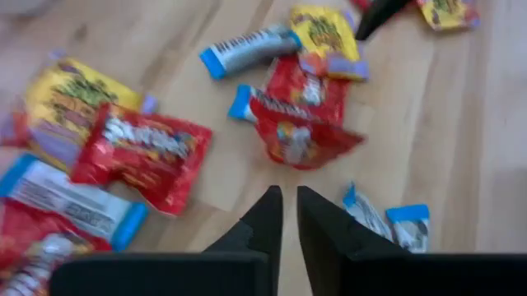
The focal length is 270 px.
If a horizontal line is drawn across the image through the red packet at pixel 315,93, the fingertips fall below it.
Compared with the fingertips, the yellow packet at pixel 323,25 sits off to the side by 45 mm to the right.
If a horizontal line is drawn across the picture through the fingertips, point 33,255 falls below it.
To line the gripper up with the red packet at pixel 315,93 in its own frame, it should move 32 mm to the right and 24 mm up.
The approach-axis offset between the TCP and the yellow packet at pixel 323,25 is 187 mm.
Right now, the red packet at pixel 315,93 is 141 mm from the gripper tips.
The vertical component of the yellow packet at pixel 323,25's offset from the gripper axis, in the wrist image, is 82 mm up.
